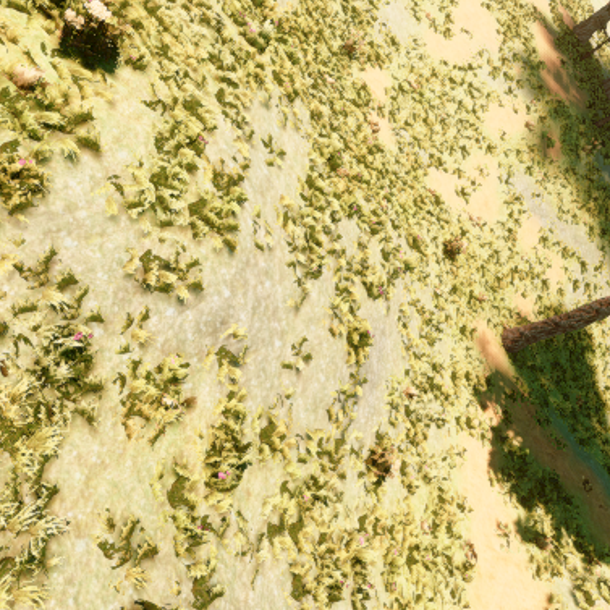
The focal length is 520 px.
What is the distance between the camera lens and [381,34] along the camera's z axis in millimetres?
17818

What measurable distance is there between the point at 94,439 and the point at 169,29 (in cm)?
581

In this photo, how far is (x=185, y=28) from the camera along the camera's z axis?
27.1 feet

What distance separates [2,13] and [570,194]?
20915mm

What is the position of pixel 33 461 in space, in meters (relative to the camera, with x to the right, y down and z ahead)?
(-2.31, 1.34, 5.08)

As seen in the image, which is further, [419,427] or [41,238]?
[419,427]

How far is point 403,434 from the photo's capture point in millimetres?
12466

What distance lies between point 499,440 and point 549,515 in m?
2.37

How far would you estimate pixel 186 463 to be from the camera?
678cm

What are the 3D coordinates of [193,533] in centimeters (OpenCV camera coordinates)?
(-119, 255, 635)

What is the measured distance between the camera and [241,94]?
8.85 meters

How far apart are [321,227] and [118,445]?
5466 millimetres

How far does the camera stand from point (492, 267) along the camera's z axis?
60.0 ft

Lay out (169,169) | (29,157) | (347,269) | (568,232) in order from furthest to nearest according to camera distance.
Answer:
(568,232)
(347,269)
(169,169)
(29,157)

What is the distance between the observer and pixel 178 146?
7016mm

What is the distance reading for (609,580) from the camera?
13.4 metres

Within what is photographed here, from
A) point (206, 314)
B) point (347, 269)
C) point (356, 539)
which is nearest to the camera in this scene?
point (206, 314)

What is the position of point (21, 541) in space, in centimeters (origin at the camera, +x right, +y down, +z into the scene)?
(-221, 187, 475)

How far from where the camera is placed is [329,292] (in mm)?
9983

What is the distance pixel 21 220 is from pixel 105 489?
2.74 meters

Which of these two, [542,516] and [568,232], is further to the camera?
[568,232]

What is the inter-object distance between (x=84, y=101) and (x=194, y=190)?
1.63 meters

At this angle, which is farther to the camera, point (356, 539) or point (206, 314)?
point (356, 539)
